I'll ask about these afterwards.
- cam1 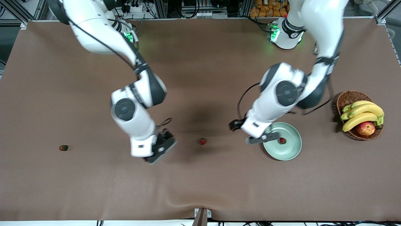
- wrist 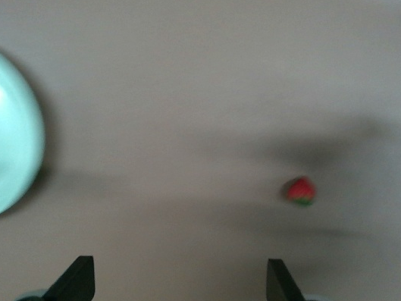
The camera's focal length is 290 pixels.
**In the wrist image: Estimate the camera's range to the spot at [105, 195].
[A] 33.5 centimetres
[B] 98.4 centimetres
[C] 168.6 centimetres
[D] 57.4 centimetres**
A

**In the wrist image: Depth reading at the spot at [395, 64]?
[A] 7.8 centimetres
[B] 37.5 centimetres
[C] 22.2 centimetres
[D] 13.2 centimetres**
B

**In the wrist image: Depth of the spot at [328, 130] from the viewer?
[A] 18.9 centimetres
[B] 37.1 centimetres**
B

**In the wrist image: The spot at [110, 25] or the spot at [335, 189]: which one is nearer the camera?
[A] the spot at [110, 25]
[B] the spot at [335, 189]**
A

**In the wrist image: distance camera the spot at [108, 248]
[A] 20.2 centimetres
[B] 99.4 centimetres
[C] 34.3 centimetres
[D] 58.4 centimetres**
C

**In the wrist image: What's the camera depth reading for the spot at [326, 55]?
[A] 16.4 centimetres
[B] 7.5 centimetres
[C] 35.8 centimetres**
C

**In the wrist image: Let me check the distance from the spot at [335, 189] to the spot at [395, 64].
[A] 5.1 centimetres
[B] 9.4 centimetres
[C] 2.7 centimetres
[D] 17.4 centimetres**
D

